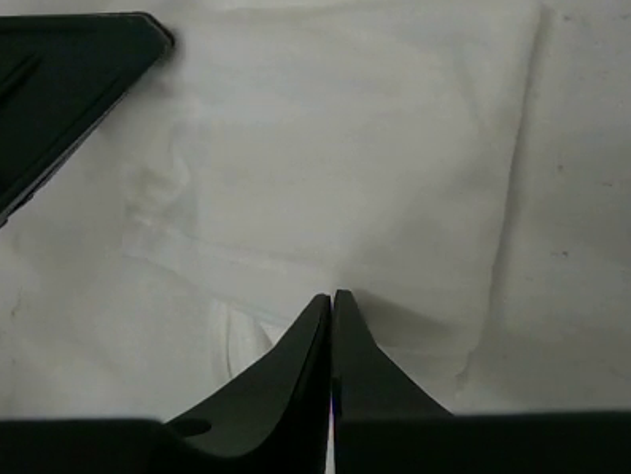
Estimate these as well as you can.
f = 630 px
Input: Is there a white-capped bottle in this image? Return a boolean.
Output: False
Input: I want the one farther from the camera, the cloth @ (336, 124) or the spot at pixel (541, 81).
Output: cloth @ (336, 124)
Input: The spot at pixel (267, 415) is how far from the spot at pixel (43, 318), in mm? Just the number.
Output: 331
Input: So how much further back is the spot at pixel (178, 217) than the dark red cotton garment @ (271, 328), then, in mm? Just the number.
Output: Not in the image
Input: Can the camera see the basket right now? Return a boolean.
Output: False
